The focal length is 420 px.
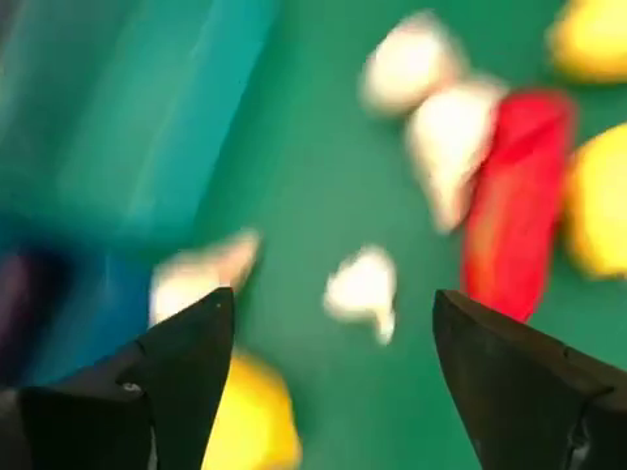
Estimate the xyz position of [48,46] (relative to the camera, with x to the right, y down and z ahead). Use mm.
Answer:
(-166, -119, 254)

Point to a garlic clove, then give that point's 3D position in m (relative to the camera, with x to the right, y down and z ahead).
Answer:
(362, 290), at (0.023, 0.026, 0.201)

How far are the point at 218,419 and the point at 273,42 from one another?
22.5 cm

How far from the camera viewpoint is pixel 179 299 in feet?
0.651

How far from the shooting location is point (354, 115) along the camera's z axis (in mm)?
250

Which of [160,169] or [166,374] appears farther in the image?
[160,169]

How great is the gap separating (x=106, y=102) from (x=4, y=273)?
0.129 m

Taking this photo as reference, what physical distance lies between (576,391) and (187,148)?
20.1cm

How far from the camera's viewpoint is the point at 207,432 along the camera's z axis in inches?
3.42

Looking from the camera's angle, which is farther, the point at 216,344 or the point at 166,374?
the point at 216,344

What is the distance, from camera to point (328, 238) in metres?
0.233

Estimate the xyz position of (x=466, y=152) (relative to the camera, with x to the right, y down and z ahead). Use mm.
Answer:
(72, -39, 205)

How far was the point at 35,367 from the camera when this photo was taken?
23.6 cm

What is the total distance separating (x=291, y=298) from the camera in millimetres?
228

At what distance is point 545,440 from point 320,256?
17.2cm

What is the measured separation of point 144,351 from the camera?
7.0 centimetres

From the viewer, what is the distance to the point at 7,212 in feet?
0.677

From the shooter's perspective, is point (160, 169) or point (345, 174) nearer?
point (160, 169)
